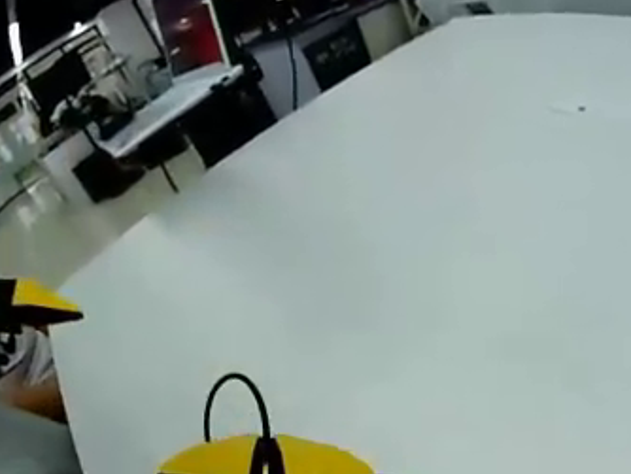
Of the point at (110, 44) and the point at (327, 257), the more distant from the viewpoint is the point at (110, 44).
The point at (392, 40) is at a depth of 2.16 m.
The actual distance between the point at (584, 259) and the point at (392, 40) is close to 2.28 m.
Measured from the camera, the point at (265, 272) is 0.35 m away.
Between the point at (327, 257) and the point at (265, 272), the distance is 0.06 m.
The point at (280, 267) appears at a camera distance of 0.35 m.
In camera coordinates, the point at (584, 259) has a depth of 0.23 m.
